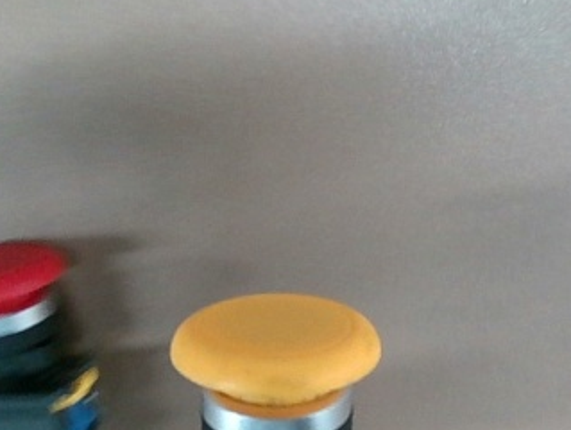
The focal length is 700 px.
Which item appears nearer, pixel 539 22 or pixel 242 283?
pixel 539 22

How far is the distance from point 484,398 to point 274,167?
0.102m

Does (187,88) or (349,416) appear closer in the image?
(349,416)

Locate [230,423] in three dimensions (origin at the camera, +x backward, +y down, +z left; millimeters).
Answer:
(-129, 40, 11)

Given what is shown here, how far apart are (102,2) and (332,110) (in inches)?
2.75

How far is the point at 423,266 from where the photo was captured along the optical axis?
213 millimetres

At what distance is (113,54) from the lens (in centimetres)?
20.6

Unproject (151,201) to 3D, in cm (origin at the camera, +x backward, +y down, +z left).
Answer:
(-21.5, -0.4, 4.1)

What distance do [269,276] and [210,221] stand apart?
2.5cm

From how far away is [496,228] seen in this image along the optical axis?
20.9 cm

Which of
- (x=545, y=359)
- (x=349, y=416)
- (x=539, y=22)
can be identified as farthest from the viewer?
(x=545, y=359)

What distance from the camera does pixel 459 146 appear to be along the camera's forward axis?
0.670ft

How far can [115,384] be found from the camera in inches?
9.10

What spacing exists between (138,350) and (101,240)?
0.125ft

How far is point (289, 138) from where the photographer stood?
20.7 cm

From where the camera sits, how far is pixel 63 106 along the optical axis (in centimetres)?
21.0

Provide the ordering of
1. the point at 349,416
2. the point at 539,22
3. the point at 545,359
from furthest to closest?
1. the point at 545,359
2. the point at 539,22
3. the point at 349,416

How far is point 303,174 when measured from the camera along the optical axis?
20.9 centimetres

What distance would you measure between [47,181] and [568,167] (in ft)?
0.511

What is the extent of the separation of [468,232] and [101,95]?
0.379 feet

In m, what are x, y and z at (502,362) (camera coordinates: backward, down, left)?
(-0.218, 0.048, -0.071)

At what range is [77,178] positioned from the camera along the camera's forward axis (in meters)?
0.215

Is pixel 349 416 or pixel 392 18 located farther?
pixel 392 18
